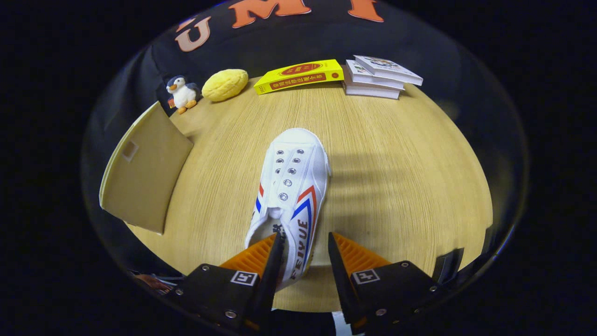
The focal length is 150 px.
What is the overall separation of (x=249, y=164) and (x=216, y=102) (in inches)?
15.90

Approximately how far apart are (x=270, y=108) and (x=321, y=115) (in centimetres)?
13.4

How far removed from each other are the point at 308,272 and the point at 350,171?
0.172 metres

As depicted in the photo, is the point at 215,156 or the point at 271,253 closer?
the point at 271,253

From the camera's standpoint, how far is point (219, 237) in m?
0.187

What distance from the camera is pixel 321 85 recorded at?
1.264 feet

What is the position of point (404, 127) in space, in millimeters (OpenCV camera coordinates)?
(220, -117, 267)

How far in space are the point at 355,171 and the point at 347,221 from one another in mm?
86

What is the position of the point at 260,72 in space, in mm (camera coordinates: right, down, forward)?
(-209, -561, 561)

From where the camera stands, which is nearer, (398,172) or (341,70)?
(398,172)

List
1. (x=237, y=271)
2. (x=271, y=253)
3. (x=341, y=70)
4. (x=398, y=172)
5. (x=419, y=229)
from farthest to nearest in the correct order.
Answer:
(x=341, y=70), (x=398, y=172), (x=419, y=229), (x=271, y=253), (x=237, y=271)

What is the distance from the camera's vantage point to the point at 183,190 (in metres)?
0.244

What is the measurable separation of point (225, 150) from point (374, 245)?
12.69 inches

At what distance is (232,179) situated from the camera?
0.792ft

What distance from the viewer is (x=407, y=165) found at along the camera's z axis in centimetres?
21.6

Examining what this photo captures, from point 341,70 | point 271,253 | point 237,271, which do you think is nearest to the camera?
point 237,271

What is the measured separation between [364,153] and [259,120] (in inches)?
9.61

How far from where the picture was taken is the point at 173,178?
0.245 metres

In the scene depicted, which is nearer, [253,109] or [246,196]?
[246,196]

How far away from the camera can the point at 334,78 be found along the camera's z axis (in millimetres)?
333

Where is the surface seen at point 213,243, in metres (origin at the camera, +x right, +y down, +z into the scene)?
(-0.137, 0.122, 0.182)

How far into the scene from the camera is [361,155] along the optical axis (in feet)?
0.776

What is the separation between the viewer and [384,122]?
0.278 metres
